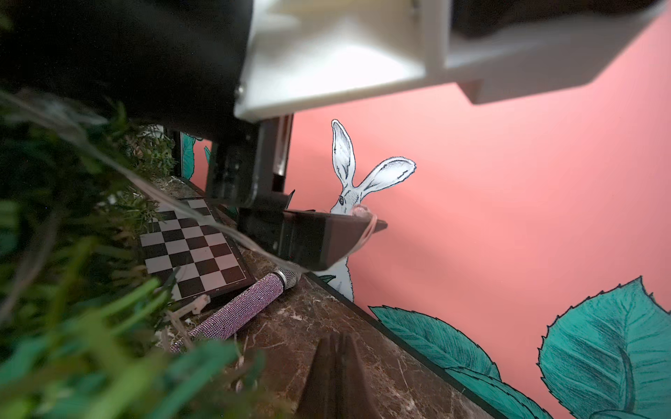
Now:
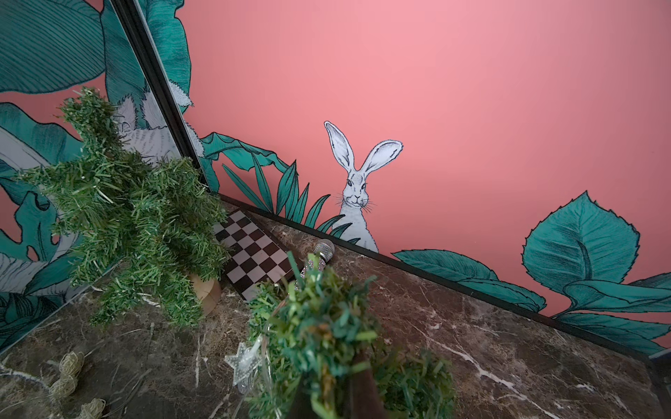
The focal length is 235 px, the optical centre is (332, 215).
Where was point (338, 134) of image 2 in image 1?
[343, 138]
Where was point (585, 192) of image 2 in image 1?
[639, 278]
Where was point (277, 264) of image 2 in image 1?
[219, 270]
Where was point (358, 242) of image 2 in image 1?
[331, 281]
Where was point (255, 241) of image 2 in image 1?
[204, 235]
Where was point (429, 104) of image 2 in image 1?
[458, 122]
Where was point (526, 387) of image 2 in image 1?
out of view
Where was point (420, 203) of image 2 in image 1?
[420, 246]
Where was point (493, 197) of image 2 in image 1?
[515, 258]
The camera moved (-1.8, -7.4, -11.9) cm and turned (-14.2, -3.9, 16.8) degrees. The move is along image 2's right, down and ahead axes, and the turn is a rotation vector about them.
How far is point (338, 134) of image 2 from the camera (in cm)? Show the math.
In image 1: (343, 138)
Lens distortion: small
With the camera's turn undone = (343, 138) rotated by (14.2, 3.9, -16.8) degrees = (326, 64)
Parallax in y = 64 − 134 = -70 px
Pixels from centre = 64 − 215 = -151 px
Depth = (focal length × move down − pixels from centre × move ahead) ÷ parallax = (235 × (-7.4) − (-151) × (-11.9)) ÷ (-70) = (-1739 − 1796.9) ÷ (-70) = -3535.9 ÷ (-70) = 50.5 cm
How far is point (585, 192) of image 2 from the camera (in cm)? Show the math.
In image 1: (639, 278)
Lens distortion: small
With the camera's turn undone = (639, 278) rotated by (14.2, 3.9, -16.8) degrees = (688, 119)
Parallax in x = 688 − 585 = 103 px
Pixels from centre = 688 − 332 = 356 px
Depth = (focal length × move right − pixels from centre × move ahead) ÷ parallax = (235 × (-1.8) − 356 × (-11.9)) ÷ 103 = (-423 − (-4236.4)) ÷ 103 = 3813.4 ÷ 103 = 37.0 cm
